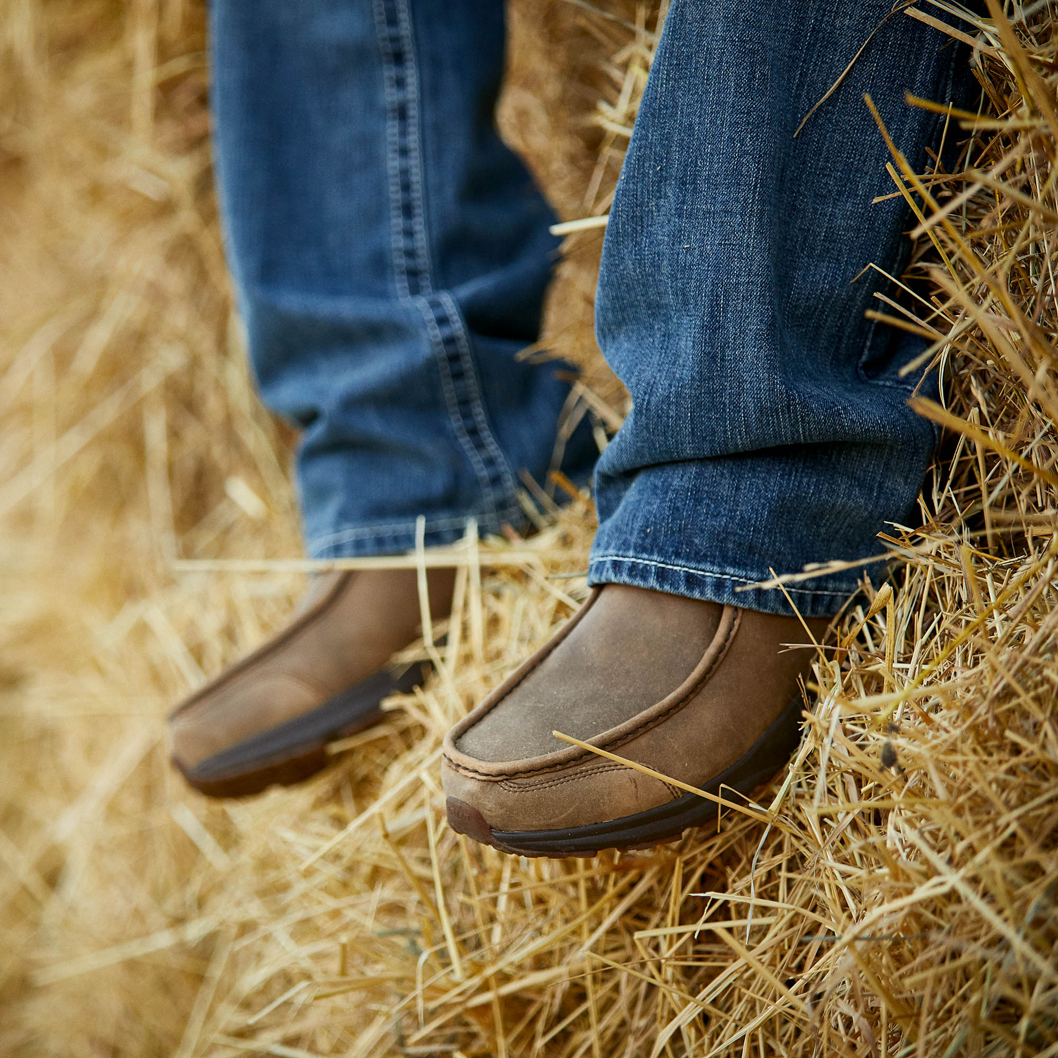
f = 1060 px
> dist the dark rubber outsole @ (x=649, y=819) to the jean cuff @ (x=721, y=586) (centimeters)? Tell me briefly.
About 11.7 centimetres.
